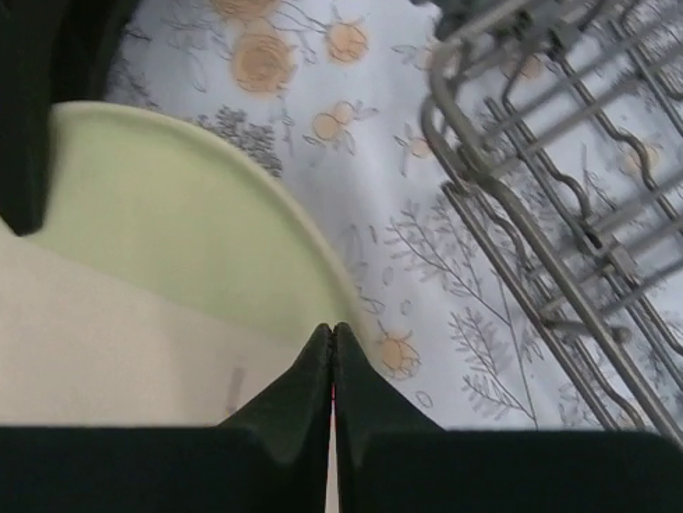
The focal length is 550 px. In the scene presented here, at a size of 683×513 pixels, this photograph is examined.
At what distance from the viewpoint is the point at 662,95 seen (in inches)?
8.65

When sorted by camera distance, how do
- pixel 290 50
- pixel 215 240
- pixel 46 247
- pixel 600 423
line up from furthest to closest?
1. pixel 290 50
2. pixel 600 423
3. pixel 46 247
4. pixel 215 240

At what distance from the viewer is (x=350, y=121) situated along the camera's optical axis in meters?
0.242

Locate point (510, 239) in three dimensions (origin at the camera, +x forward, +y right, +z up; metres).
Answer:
(0.219, 0.067, 0.007)

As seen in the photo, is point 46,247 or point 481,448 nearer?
point 481,448

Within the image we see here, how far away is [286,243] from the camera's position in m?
0.156

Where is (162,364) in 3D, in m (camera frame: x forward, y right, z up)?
(0.182, -0.060, -0.036)

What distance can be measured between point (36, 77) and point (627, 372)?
187mm

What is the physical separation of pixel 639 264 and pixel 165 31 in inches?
9.14

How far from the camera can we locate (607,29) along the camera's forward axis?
0.761 ft

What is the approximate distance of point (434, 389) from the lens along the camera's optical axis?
232 mm

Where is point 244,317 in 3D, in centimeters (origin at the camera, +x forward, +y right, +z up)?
(16.6, -2.9, -1.8)

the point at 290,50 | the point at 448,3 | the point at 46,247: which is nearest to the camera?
the point at 448,3

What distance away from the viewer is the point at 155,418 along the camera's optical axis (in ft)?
0.609

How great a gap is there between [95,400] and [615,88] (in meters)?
0.238

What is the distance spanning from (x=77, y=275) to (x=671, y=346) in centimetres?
22.9

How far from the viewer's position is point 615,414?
0.223m

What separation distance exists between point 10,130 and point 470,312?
183 mm

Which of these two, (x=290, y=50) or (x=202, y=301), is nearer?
(x=202, y=301)

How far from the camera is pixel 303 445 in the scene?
0.070 m

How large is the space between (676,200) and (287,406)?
0.205 metres

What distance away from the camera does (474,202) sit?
0.233 metres

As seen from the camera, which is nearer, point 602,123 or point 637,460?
point 637,460
